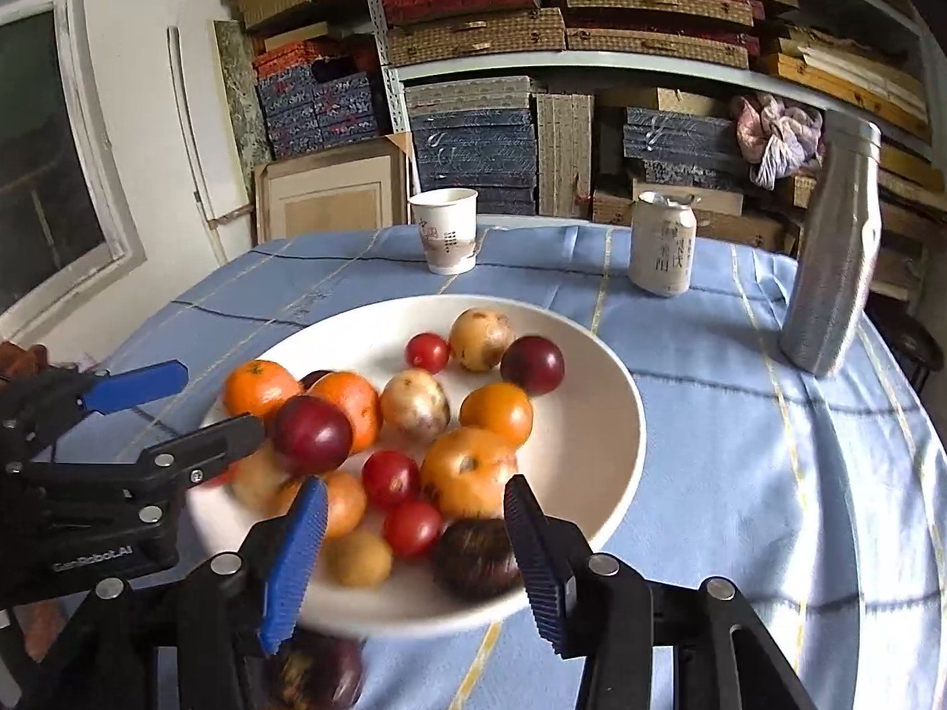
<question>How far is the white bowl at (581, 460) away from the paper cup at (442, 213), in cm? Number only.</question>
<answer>29</answer>
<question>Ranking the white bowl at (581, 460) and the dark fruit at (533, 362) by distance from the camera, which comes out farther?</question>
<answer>dark fruit</answer>
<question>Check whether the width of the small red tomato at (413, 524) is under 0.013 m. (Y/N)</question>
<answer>N</answer>
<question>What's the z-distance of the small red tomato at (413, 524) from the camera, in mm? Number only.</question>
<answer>169</answer>
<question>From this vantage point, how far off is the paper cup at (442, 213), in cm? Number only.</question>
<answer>40</answer>
